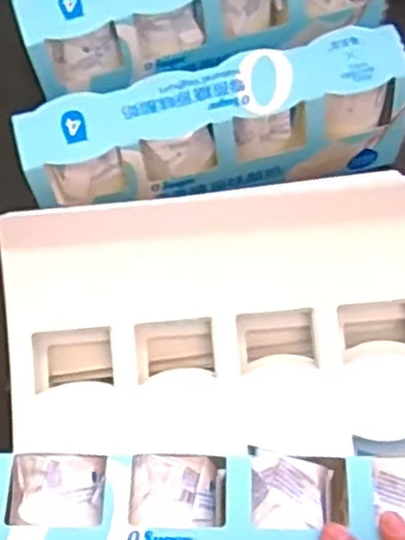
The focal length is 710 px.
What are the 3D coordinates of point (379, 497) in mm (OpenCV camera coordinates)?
(94, 121, 366)

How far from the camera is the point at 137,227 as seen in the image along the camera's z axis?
0.452m

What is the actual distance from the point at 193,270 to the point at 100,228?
0.208 ft

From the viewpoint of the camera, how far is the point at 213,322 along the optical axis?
0.455m

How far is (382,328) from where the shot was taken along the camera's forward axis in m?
0.465

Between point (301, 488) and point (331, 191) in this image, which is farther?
point (331, 191)

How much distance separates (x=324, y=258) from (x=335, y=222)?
0.90 inches

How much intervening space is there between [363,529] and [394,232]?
0.605ft

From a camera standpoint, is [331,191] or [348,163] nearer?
[331,191]

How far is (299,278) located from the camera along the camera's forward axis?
45.1cm

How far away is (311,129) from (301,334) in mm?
148

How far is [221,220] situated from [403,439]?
6.97 inches

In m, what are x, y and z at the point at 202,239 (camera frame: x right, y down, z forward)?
(0.000, -0.018, 0.451)

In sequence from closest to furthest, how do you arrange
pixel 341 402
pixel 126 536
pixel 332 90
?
1. pixel 126 536
2. pixel 341 402
3. pixel 332 90

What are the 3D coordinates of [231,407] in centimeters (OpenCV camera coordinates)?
(1.8, 8.6, 43.9)

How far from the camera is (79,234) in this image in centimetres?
45.5

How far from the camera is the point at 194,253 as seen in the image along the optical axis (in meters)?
0.452

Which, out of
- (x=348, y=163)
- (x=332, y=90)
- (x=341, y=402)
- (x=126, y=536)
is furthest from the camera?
(x=348, y=163)

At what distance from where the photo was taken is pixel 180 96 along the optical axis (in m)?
0.499

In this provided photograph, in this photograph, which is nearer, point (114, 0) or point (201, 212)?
point (201, 212)

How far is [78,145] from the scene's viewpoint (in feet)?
1.596

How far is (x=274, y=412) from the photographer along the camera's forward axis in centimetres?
43.5
